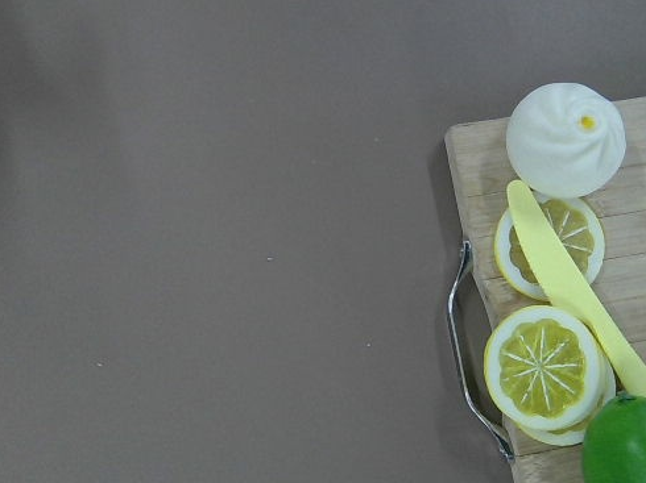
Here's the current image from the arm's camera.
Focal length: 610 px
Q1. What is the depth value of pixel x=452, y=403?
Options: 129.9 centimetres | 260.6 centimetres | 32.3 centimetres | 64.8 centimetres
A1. 32.3 centimetres

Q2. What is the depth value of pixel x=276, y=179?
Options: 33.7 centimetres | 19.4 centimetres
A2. 33.7 centimetres

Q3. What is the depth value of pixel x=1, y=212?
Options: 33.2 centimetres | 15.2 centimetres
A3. 33.2 centimetres

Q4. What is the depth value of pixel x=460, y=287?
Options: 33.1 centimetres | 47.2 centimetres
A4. 33.1 centimetres

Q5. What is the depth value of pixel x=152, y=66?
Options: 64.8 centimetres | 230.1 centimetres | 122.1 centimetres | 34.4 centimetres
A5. 34.4 centimetres

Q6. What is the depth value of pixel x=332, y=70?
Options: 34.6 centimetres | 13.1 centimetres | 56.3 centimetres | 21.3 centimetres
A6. 34.6 centimetres

